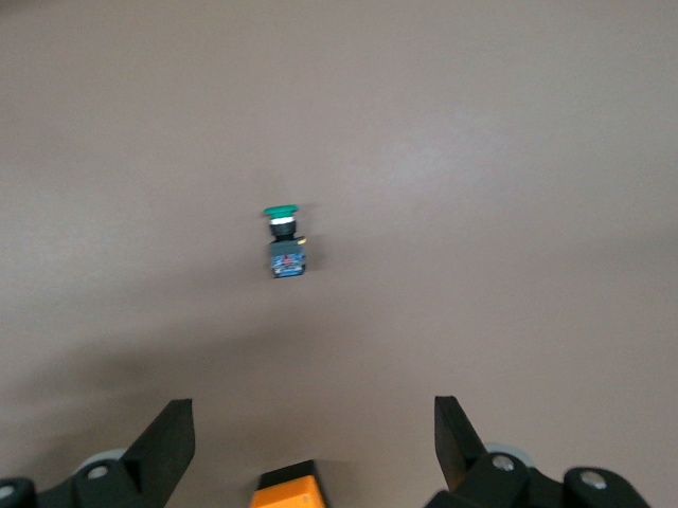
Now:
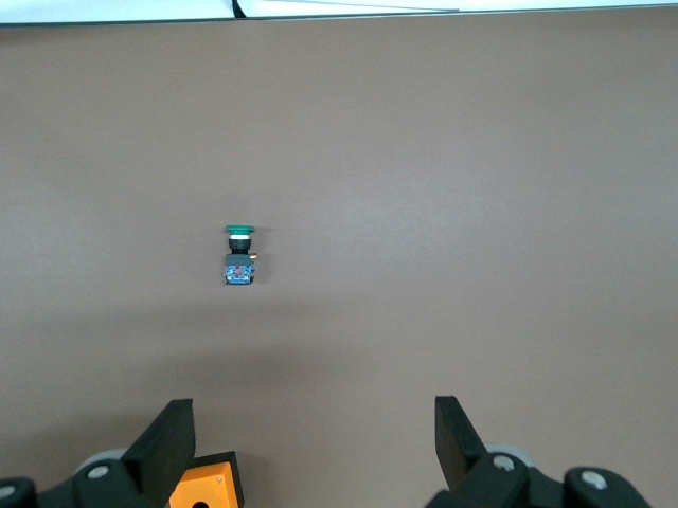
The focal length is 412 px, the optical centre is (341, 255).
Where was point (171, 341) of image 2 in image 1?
[223, 350]
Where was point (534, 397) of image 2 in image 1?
[656, 358]
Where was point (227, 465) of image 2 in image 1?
[310, 479]
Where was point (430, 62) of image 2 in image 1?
out of view
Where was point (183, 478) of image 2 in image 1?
[266, 500]
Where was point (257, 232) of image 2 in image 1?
[302, 210]
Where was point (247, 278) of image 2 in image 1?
[299, 268]
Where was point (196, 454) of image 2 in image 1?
[273, 467]
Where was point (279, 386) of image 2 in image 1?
[353, 384]
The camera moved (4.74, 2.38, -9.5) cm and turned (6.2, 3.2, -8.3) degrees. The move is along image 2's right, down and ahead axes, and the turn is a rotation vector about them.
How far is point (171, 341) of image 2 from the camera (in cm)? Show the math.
Same point in image 1: (223, 350)
Lens distortion: small
With the camera's turn undone = (223, 350) rotated by (-6.2, -3.2, 8.3) degrees = (177, 380)
Shift in y = 380 - 341 = 39 px
Pixels from centre = 380 - 255 = 125 px
Depth = (focal length · move down - pixels from centre · move ahead) / shift = (412 · 2.38 - 125 · (-9.5)) / 39 = (980.56 - (-1187.5)) / 39 = 2168.06 / 39 = 55.6 cm
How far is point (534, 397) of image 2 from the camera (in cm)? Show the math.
Same point in image 1: (656, 358)
Lens distortion: small
With the camera's turn undone = (656, 358) rotated by (-6.2, -3.2, 8.3) degrees = (611, 445)
Shift in x = 611 - 534 = 77 px
Pixels from centre = 611 - 341 = 270 px
Depth = (focal length · move right - pixels from centre · move ahead) / shift = (412 · 4.74 - 270 · (-9.5)) / 77 = (1952.88 - (-2565)) / 77 = 4517.88 / 77 = 58.7 cm
